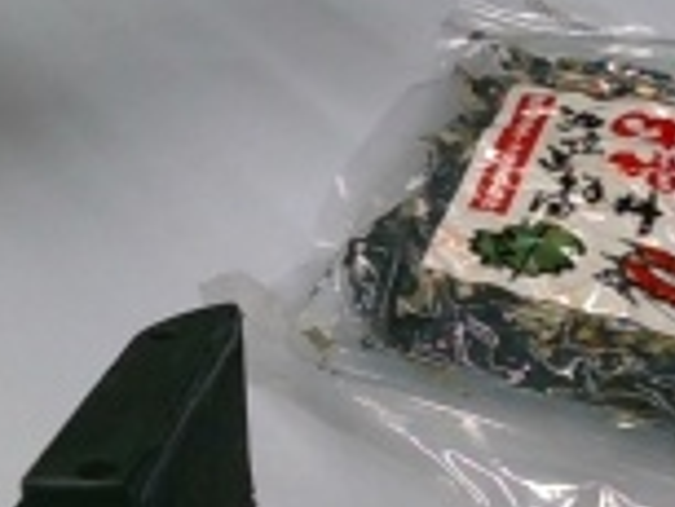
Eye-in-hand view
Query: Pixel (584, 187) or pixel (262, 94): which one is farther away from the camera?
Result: I'd go with pixel (262, 94).
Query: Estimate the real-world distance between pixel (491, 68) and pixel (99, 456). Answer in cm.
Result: approx 34.3 cm
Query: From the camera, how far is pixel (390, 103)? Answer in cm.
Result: 40.1 cm, roughly.
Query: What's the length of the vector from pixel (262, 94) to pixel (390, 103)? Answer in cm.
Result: They're about 5.4 cm apart.
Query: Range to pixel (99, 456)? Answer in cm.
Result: About 7.2 cm.
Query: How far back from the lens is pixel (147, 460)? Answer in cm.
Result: The camera is 7.1 cm from pixel (147, 460).
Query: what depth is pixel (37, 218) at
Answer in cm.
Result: Its depth is about 35.5 cm.
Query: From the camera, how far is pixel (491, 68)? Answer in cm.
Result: The depth is 39.2 cm.
